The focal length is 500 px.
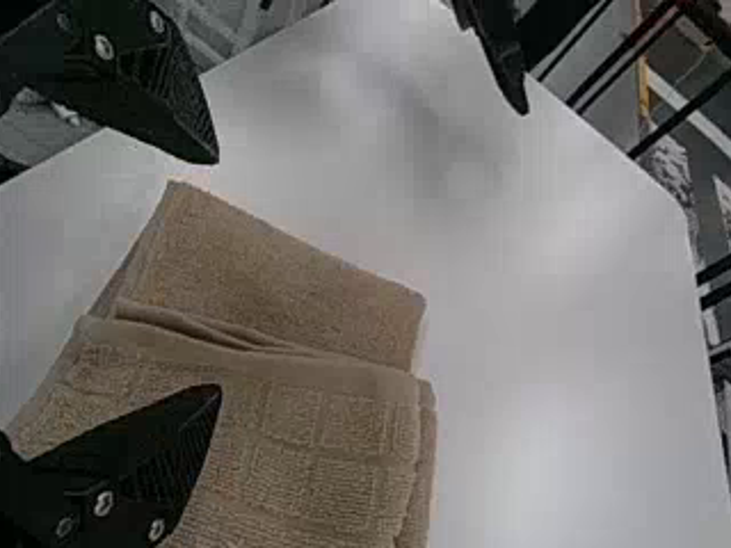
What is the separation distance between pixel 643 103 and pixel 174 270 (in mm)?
4572

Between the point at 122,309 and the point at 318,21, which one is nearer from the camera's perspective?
the point at 122,309

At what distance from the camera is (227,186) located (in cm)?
35.5

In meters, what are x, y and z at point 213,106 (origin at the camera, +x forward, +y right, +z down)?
(0.392, -0.116, -0.129)

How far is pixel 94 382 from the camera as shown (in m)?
0.24

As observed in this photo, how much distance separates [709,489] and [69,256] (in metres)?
0.54

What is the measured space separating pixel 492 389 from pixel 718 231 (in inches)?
143.15

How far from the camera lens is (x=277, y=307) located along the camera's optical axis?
30.8 cm

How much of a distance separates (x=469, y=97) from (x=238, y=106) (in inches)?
12.71

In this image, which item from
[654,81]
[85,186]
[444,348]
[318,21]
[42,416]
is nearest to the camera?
[42,416]

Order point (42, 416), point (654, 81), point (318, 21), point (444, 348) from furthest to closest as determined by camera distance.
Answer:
point (654, 81) → point (318, 21) → point (444, 348) → point (42, 416)

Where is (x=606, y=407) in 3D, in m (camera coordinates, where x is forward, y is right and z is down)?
(0.419, 0.212, 0.118)

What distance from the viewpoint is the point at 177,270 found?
0.29 m

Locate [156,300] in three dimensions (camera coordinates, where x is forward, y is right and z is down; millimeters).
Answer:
(273, -110, 14)

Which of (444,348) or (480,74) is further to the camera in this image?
(480,74)

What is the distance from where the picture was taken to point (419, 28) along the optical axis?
646mm

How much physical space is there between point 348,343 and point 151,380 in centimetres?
11.4

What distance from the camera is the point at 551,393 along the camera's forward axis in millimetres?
395

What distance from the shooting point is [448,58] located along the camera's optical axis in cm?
64.2

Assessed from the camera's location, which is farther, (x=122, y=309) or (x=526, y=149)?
(x=526, y=149)

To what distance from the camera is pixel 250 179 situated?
36.9 cm

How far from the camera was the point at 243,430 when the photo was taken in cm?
24.6

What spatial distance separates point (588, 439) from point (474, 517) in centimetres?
14.1
